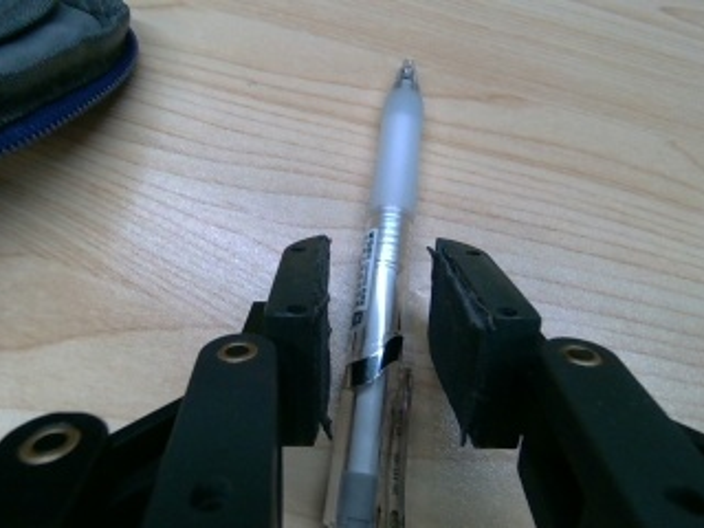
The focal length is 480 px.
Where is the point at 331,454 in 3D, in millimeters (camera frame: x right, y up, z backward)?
(-4, -39, -98)

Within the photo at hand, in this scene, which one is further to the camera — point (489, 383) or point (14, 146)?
point (14, 146)

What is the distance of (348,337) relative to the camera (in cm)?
11.0

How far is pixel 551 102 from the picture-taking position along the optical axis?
14.6 centimetres

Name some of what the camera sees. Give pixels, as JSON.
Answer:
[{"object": "black band", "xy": [377, 359]}]

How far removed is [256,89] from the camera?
0.14 m

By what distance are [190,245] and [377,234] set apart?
0.05m

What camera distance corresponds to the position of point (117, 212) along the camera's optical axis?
12.0 cm

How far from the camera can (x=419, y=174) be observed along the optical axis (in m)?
0.13

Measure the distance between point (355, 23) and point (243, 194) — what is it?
0.07 meters

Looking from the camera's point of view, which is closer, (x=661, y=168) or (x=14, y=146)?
(x=14, y=146)

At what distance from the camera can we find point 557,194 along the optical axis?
13.1cm

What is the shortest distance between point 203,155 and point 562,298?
0.329 ft

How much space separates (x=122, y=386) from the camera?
0.10 meters

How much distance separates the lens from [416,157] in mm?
125

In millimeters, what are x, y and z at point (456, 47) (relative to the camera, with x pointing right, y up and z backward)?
(33, 70, -154)

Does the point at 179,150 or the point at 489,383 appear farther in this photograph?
the point at 179,150
